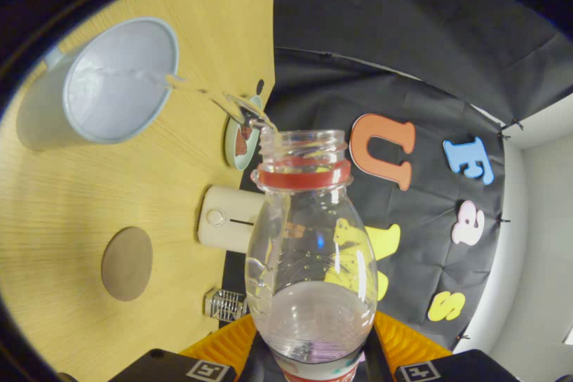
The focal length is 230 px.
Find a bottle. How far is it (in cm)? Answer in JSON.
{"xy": [311, 272], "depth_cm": 8.5}
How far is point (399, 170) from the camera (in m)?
0.889
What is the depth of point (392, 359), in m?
0.079
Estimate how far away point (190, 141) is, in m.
0.328
